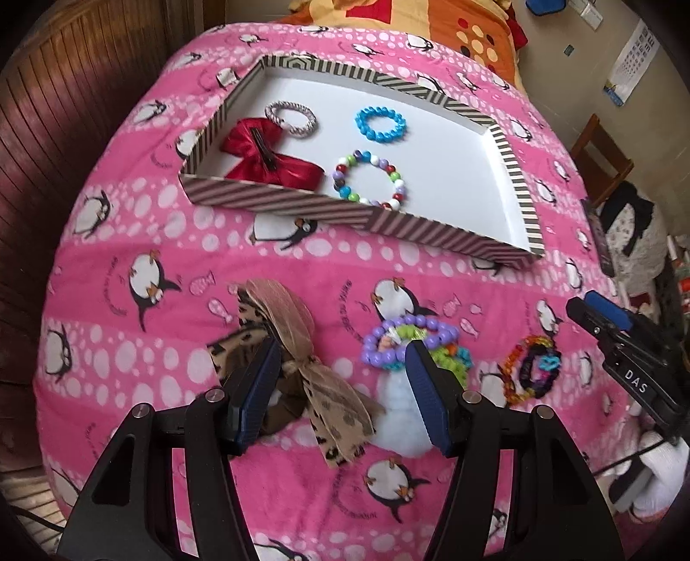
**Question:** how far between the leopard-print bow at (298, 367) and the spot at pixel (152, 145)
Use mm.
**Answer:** Approximately 255 mm.

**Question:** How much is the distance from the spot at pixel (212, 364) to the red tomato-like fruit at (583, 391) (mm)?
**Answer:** Red tomato-like fruit not found.

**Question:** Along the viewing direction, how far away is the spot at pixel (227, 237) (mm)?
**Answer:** Approximately 188 mm.

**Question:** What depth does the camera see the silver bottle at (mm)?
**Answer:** No silver bottle in view.

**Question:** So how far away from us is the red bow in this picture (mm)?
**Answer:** Approximately 194 mm.

